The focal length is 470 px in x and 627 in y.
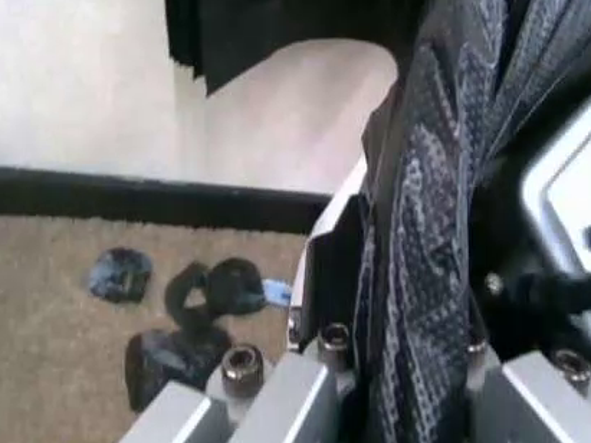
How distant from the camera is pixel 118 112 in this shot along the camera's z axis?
0.482 m

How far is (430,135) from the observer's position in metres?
0.093

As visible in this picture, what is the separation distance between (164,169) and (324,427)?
0.479m

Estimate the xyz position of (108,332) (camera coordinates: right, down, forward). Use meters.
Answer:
(-0.190, 0.086, 0.491)

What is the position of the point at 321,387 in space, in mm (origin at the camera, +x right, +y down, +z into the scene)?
(5, 22, 81)

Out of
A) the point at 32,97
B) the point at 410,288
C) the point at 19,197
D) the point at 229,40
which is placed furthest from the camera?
the point at 19,197

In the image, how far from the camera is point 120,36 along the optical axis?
0.432 meters

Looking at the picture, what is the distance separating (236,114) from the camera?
1.655 feet

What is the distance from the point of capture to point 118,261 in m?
0.532

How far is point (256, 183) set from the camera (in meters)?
0.563

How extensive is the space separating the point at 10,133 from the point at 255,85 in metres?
0.242

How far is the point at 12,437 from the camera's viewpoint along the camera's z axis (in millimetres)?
423

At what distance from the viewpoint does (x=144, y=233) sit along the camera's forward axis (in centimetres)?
55.8

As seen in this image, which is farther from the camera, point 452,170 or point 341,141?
point 341,141

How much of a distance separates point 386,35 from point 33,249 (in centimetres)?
40.5

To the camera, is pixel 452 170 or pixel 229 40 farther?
pixel 229 40

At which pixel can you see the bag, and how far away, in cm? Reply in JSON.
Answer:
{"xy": [430, 207], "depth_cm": 9.0}

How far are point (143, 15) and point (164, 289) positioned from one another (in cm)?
22.3
